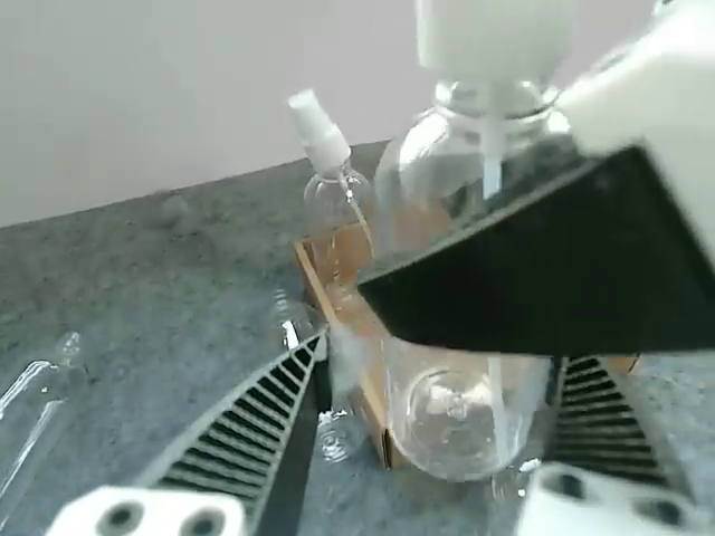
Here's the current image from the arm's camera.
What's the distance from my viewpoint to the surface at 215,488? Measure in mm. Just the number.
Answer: 82
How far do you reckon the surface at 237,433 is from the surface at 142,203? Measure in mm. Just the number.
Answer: 454
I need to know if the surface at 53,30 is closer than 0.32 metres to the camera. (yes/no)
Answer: no
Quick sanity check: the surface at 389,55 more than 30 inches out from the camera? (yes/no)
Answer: no
